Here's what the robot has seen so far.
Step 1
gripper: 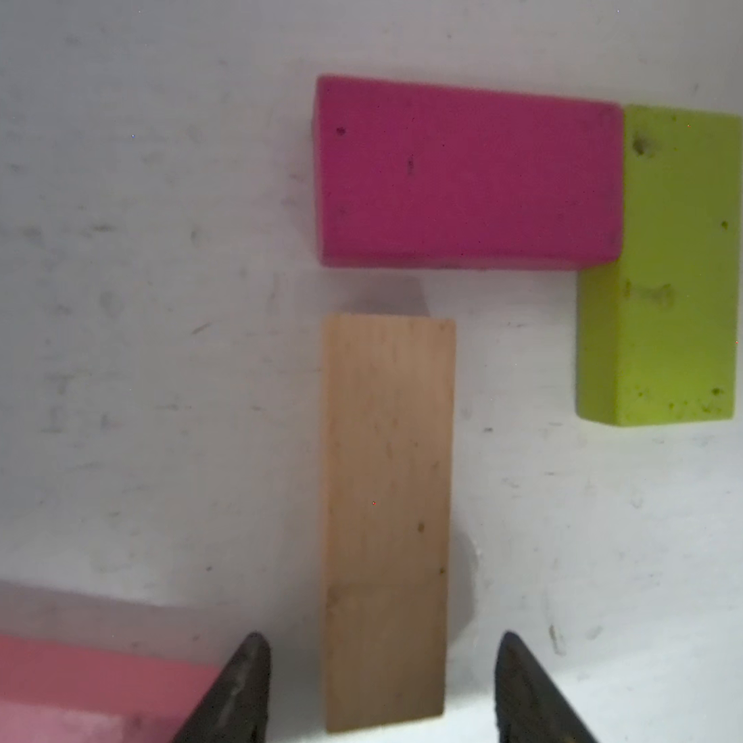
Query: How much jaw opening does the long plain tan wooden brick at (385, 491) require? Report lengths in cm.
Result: 2.5 centimeters
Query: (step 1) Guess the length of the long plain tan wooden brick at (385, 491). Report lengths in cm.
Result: 7.4 centimeters
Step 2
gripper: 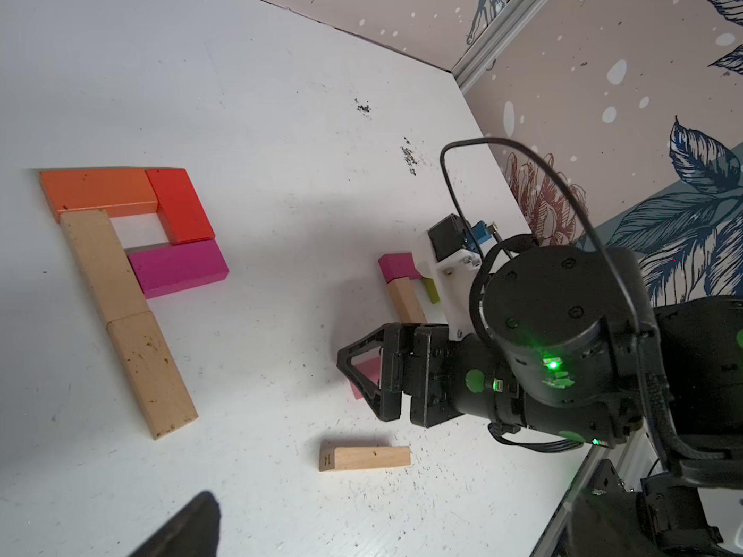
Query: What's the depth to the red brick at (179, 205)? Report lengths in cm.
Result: 27.9 centimeters
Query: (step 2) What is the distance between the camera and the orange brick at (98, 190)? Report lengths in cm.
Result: 24.8 centimeters
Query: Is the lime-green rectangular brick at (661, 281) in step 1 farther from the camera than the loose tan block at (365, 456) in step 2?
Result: nope
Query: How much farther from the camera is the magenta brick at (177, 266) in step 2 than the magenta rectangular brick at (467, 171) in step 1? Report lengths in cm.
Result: 17.7 centimeters
